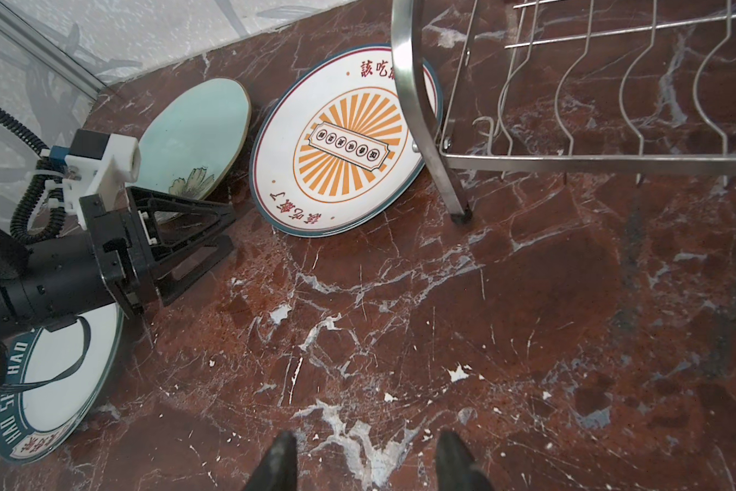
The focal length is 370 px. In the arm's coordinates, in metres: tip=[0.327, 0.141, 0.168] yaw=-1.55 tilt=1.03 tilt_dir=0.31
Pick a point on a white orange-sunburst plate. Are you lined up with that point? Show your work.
White orange-sunburst plate: pixel (333, 131)
Spot straight below the gripper: (473, 448)
Error right in the image ≈ -0.096 m
Error up in the image ≈ 0.268 m
Image right, in the arm's axes = (cos(yaw), sin(yaw)) = (cos(-1.55), sin(-1.55)) = (0.021, -1.000)
Image up, in the arm's axes = (-sin(yaw), cos(yaw)) = (1.000, 0.021)
Move = error right * image right + error up * image up = -0.096 * (0.021, -1.000) + 0.268 * (1.000, 0.021) = (0.266, 0.102) m
New position = tip + move = (0.327, 0.141) + (0.266, 0.102) = (0.593, 0.243) m
Distance to move = sqrt(0.266^2 + 0.102^2) = 0.285 m
Lined up (within 0.02 m)? 0.285 >= 0.02, so no
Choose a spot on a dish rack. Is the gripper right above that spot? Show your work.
Dish rack: pixel (540, 15)
Spot straight below the gripper: (473, 448)
Error right in the image ≈ 0.110 m
Error up in the image ≈ 0.316 m
Image right, in the arm's axes = (cos(yaw), sin(yaw)) = (cos(-1.55), sin(-1.55)) = (0.021, -1.000)
Image up, in the arm's axes = (-sin(yaw), cos(yaw)) = (1.000, 0.021)
Move = error right * image right + error up * image up = 0.110 * (0.021, -1.000) + 0.316 * (1.000, 0.021) = (0.318, -0.103) m
New position = tip + move = (0.327, 0.141) + (0.318, -0.103) = (0.645, 0.038) m
Distance to move = sqrt(0.318^2 + (-0.103)^2) = 0.334 m
Lined up (within 0.02 m)? 0.334 >= 0.02, so no
